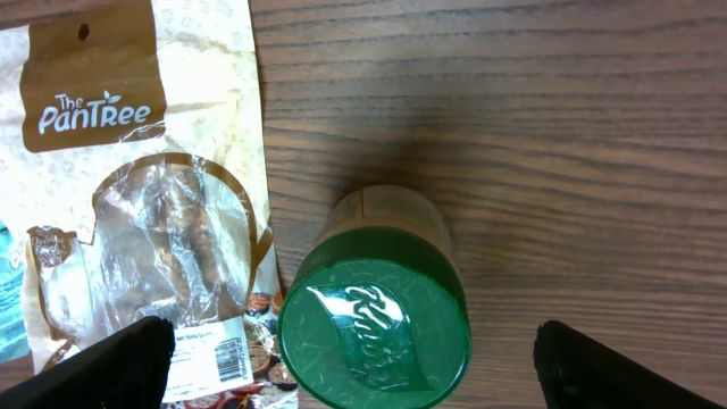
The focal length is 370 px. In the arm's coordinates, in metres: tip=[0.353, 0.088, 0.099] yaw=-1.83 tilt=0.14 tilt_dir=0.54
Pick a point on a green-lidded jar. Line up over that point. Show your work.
Green-lidded jar: pixel (375, 334)
Spot straight below the gripper: (366, 293)
Offset right in the image ≈ 0.004 m
Offset up in the image ≈ -0.014 m
Image right, in the arm's axes = (cos(yaw), sin(yaw)) = (cos(-1.83), sin(-1.83)) = (-0.256, -0.967)
Image up, in the arm's axes = (-sin(yaw), cos(yaw)) = (0.967, -0.256)
Move = offset right · image right + offset up · image up = 0.004 · (-0.256, -0.967) + (-0.014) · (0.967, -0.256) = (-0.015, 0.000) m
New position = tip + move = (0.353, 0.088) + (-0.015, 0.000) = (0.338, 0.088) m
Distance to move = √((-0.015)² + 0.000²) = 0.015 m
Lined up to begin with (within 0.02 m)? 0.015 < 0.02, so yes
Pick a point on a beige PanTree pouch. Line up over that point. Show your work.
Beige PanTree pouch: pixel (134, 210)
Spot straight below the gripper: (366, 293)
Offset right in the image ≈ -0.121 m
Offset up in the image ≈ 0.000 m
Image right, in the arm's axes = (cos(yaw), sin(yaw)) = (cos(-1.83), sin(-1.83)) = (-0.256, -0.967)
Image up, in the arm's axes = (-sin(yaw), cos(yaw)) = (0.967, -0.256)
Move = offset right · image right + offset up · image up = -0.121 · (-0.256, -0.967) + 0.000 · (0.967, -0.256) = (0.031, 0.117) m
New position = tip + move = (0.353, 0.088) + (0.031, 0.117) = (0.384, 0.205) m
Distance to move = √(0.031² + 0.117²) = 0.121 m
Lined up to begin with (within 0.02 m)? 0.121 ≥ 0.02, so no
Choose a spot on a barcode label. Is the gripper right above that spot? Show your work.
Barcode label: pixel (228, 351)
Spot straight below the gripper: (366, 293)
Offset right in the image ≈ -0.082 m
Offset up in the image ≈ -0.082 m
Image right, in the arm's axes = (cos(yaw), sin(yaw)) = (cos(-1.83), sin(-1.83)) = (-0.256, -0.967)
Image up, in the arm's axes = (-sin(yaw), cos(yaw)) = (0.967, -0.256)
Move = offset right · image right + offset up · image up = -0.082 · (-0.256, -0.967) + (-0.082) · (0.967, -0.256) = (-0.058, 0.100) m
New position = tip + move = (0.353, 0.088) + (-0.058, 0.100) = (0.295, 0.188) m
Distance to move = √((-0.058)² + 0.100²) = 0.116 m
Lined up (within 0.02 m)? 0.116 ≥ 0.02, so no
